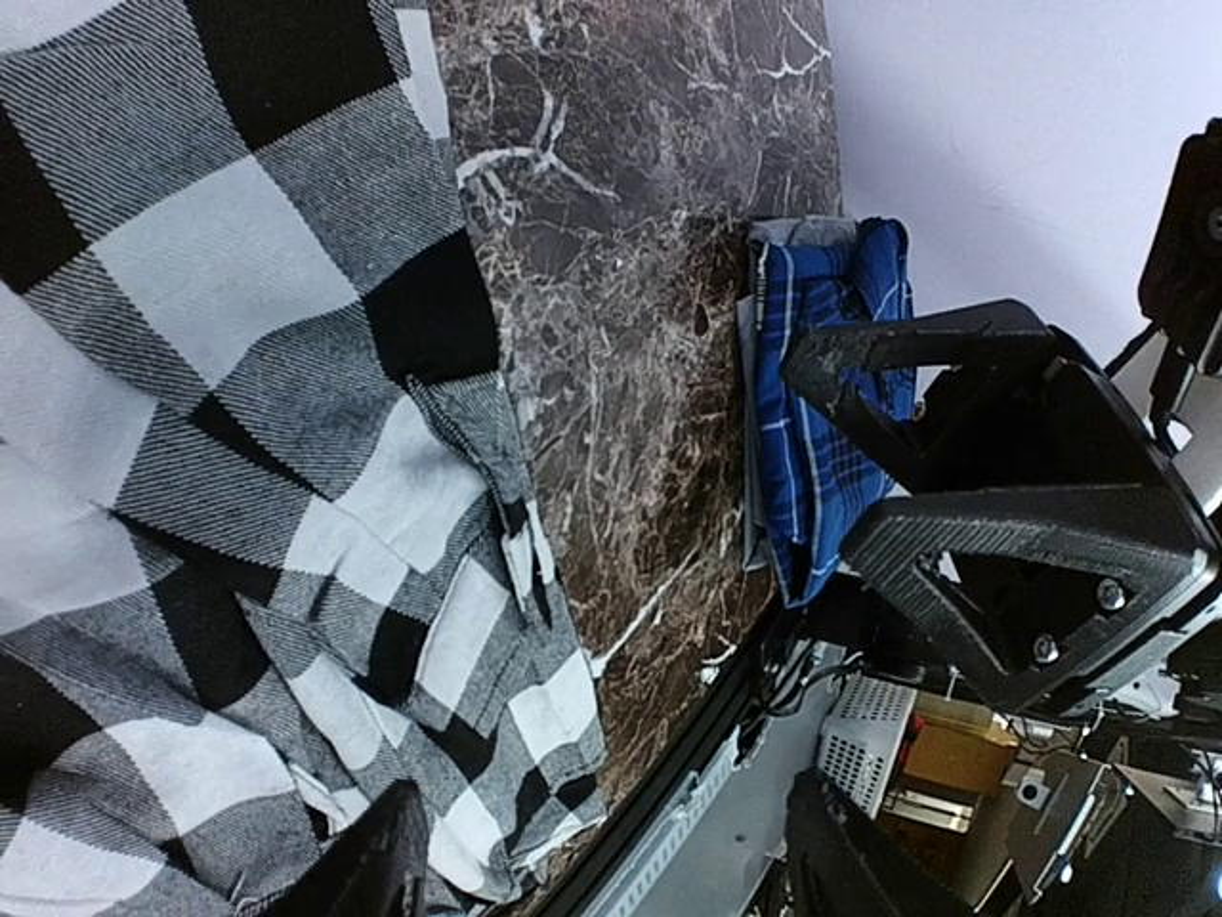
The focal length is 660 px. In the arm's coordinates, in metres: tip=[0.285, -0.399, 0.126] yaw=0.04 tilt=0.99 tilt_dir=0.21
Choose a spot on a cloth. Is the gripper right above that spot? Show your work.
Cloth: pixel (281, 597)
Going straight down, the gripper lands at: (299, 642)
Offset right in the image: about -0.004 m
Offset up in the image: about 0.015 m
Image right, in the arm's axes = (cos(yaw), sin(yaw)) = (cos(0.04), sin(0.04)) = (0.999, 0.040)
Image up, in the arm's axes = (-sin(yaw), cos(yaw)) = (-0.040, 0.999)
Move = offset right * image right + offset up * image up = -0.004 * (0.999, 0.040) + 0.015 * (-0.040, 0.999) = (-0.005, 0.015) m
Goal = tip + move = (0.285, -0.399) + (-0.005, 0.015) = (0.280, -0.384) m
Distance to move = sqrt((-0.005)^2 + 0.015^2) = 0.016 m
Lined up (within 0.02 m)? 0.016 < 0.02, so yes
